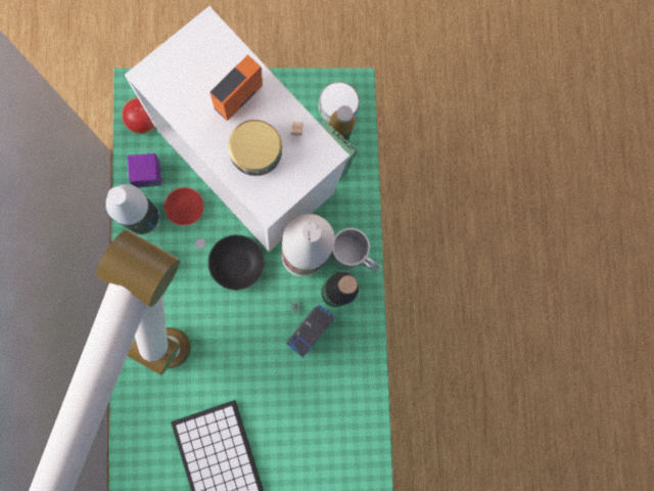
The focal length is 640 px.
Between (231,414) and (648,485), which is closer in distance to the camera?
(231,414)

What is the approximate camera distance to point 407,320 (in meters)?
1.961

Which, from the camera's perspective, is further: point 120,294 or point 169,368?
point 169,368

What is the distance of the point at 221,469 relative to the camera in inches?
48.26

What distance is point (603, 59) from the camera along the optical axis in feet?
6.984

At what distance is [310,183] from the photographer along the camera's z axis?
1.030 m

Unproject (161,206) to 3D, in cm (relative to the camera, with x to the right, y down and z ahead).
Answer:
(-33.7, -8.0, 130.1)

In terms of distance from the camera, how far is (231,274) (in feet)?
4.230

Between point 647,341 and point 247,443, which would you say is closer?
point 247,443

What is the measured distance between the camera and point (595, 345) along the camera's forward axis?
1997mm

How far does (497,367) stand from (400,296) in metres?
0.371

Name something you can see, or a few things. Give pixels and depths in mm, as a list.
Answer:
- mug (352, 251): 1315 mm
- can (254, 147): 995 mm
- bowl (184, 206): 1300 mm
- box (310, 330): 1127 mm

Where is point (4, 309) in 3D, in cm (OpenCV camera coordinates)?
(-59.0, 11.7, 116.7)

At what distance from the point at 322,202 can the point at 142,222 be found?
1.170ft

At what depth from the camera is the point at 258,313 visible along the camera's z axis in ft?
4.223

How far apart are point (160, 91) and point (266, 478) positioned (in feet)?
2.462

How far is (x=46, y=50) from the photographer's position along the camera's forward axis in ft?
6.509

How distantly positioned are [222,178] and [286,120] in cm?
14.2
